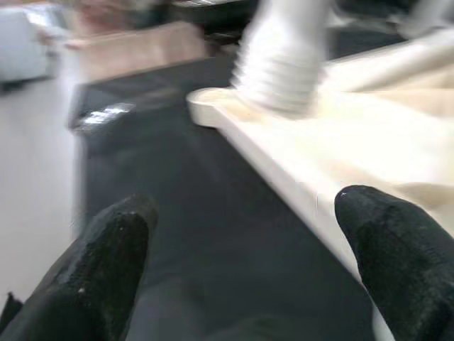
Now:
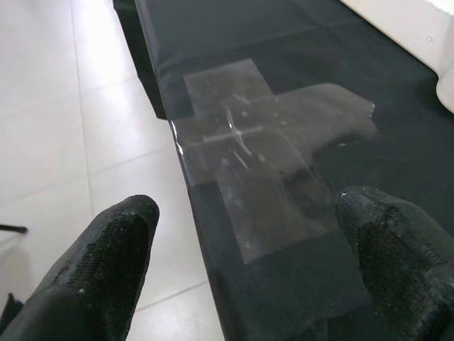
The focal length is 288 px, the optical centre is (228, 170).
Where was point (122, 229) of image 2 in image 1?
on the gripper
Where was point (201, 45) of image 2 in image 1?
hidden
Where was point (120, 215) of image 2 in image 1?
on the gripper
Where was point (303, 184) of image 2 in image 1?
out of view
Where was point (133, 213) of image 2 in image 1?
on the gripper
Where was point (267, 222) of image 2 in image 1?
out of view
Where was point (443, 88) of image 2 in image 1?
hidden
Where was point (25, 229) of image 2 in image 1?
out of view
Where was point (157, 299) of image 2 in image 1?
out of view
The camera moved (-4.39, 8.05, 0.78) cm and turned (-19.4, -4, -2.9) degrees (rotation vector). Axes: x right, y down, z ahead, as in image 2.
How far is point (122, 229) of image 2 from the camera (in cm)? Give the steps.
In image 1: it moves with the camera, so can't triangulate
Depth by eye ~ 7.6 cm
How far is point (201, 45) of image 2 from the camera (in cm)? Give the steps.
In image 1: hidden, so can't triangulate
Depth by eye ~ 30.1 cm
